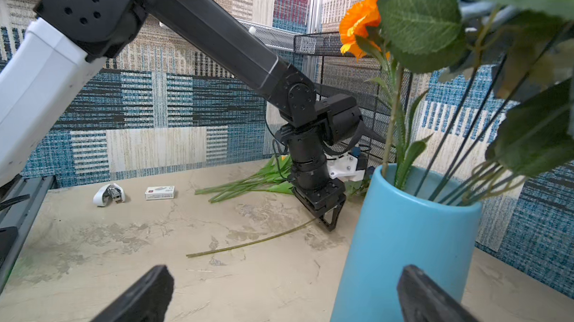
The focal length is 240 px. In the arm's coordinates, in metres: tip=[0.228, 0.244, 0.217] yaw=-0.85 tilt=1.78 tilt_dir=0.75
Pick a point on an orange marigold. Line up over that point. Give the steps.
Orange marigold: pixel (361, 16)
Going straight down, the gripper lands: below the image
Gap right in the image ≈ 0.060 m
Gap up in the image ≈ 0.164 m
Image right, in the arm's axes = (cos(yaw), sin(yaw)) = (cos(-0.85), sin(-0.85)) = (0.660, -0.751)
Image up, in the arm's axes = (-sin(yaw), cos(yaw)) = (0.751, 0.660)
Move = gap right × image right + gap up × image up = 0.060 × (0.660, -0.751) + 0.164 × (0.751, 0.660) = (0.163, 0.063) m
New position = tip + move = (0.228, 0.244) + (0.163, 0.063) = (0.391, 0.307) m
Length of the move = √(0.163² + 0.063²) = 0.175 m
Lined up already (within 0.02 m)? 0.175 ≥ 0.02, so no
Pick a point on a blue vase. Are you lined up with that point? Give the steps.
Blue vase: pixel (409, 229)
Going straight down, the gripper lands: below the image
Gap right in the image ≈ 0.084 m
Gap up in the image ≈ 0.059 m
Image right, in the arm's axes = (cos(yaw), sin(yaw)) = (cos(-0.85), sin(-0.85)) = (0.660, -0.751)
Image up, in the arm's axes = (-sin(yaw), cos(yaw)) = (0.751, 0.660)
Move = gap right × image right + gap up × image up = 0.084 × (0.660, -0.751) + 0.059 × (0.751, 0.660) = (0.100, -0.024) m
New position = tip + move = (0.228, 0.244) + (0.100, -0.024) = (0.328, 0.220) m
Length of the move = √(0.100² + (-0.024)²) = 0.103 m
Lined up (within 0.02 m)? 0.103 ≥ 0.02, so no
